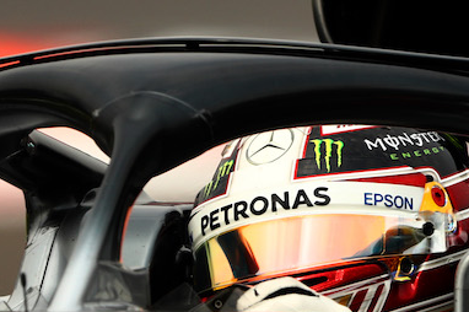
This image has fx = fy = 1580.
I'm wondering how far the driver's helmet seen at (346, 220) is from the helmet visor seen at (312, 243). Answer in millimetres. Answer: Close to 48 millimetres.
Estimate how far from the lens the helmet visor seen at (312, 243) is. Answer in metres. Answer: 1.747 metres or so.
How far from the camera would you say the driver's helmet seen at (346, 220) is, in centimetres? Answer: That's 175.7 centimetres.
